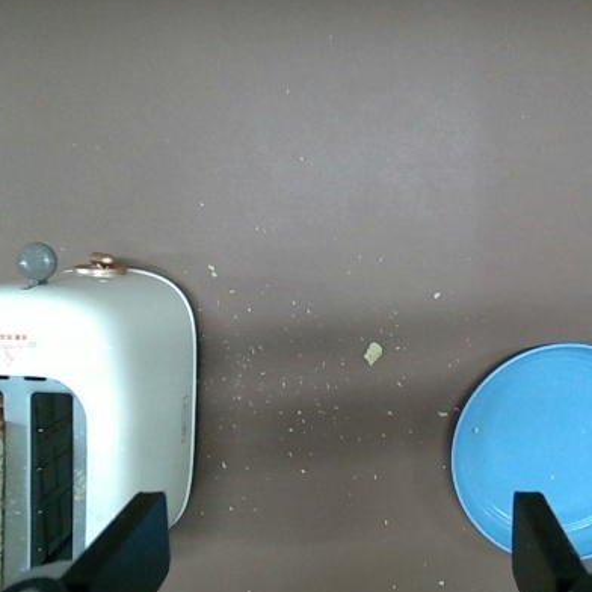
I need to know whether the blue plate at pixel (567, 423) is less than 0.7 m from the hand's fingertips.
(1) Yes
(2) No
1
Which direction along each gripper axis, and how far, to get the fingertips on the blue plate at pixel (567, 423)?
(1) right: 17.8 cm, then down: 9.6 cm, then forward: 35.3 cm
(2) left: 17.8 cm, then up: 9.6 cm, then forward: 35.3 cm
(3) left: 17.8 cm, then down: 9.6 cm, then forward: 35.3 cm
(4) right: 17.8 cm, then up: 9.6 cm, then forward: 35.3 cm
1
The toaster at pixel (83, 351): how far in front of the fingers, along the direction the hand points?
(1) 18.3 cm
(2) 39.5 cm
1
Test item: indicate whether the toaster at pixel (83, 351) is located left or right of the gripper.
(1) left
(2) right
1
